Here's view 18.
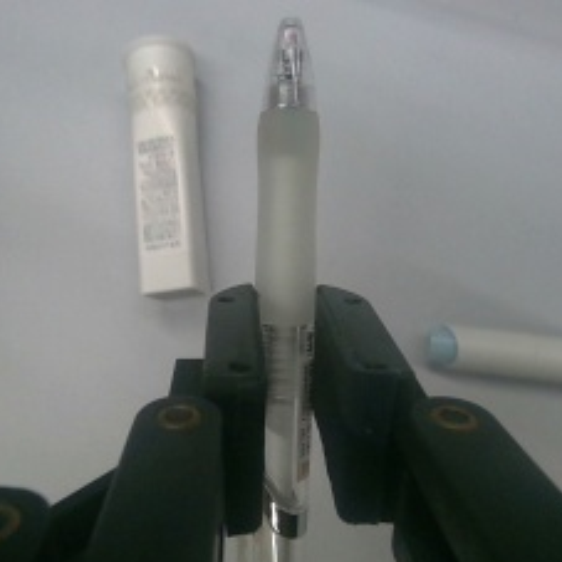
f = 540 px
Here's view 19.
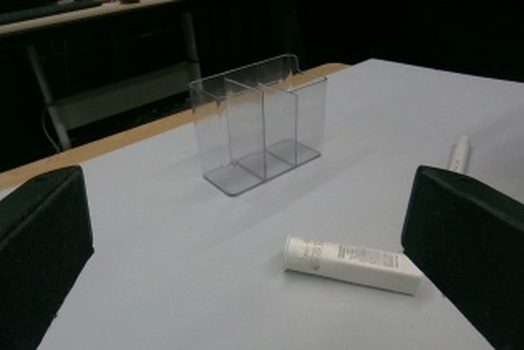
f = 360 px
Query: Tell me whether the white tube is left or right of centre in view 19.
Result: right
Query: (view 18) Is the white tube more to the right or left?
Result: left
